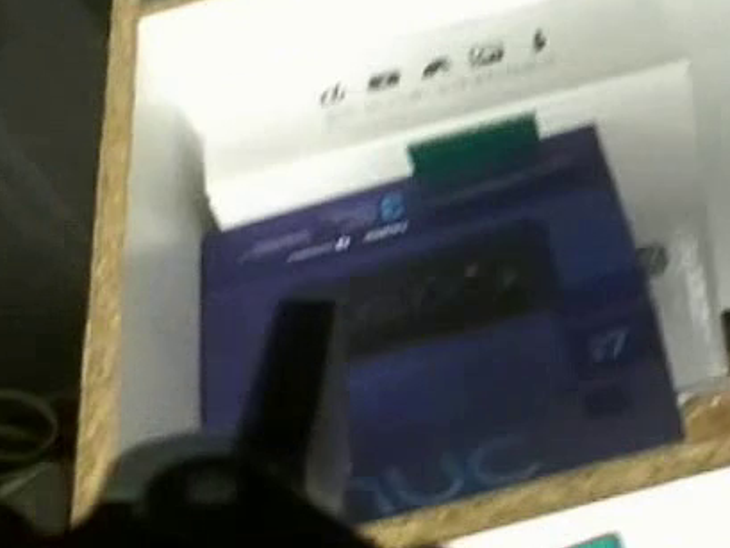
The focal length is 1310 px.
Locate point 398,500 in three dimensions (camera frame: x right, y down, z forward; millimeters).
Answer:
(11, 70, 400)

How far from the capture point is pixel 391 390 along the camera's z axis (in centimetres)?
43.7

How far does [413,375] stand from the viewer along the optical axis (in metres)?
0.44

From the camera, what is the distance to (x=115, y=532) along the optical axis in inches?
4.51

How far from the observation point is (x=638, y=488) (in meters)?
0.33

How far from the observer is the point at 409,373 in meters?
0.44

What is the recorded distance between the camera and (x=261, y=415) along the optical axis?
0.419ft

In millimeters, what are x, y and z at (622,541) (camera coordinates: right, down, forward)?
(68, 70, 338)

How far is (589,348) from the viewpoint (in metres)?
0.42

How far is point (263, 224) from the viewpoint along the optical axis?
527mm

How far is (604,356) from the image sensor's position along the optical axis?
1.357 ft
